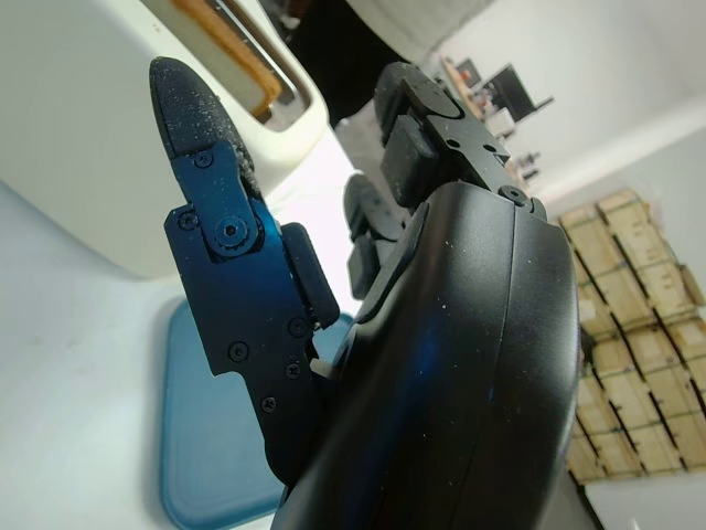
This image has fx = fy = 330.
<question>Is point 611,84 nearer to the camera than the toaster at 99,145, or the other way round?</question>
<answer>That's the toaster at 99,145.</answer>
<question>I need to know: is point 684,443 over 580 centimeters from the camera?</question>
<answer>no</answer>
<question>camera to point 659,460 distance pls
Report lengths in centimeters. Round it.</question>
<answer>About 290 centimeters.</answer>
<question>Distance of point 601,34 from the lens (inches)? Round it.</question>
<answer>That's 116 inches.</answer>
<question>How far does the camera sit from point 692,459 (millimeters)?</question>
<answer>It's 2759 millimeters away.</answer>
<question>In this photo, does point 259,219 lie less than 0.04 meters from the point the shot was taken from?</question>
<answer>no</answer>
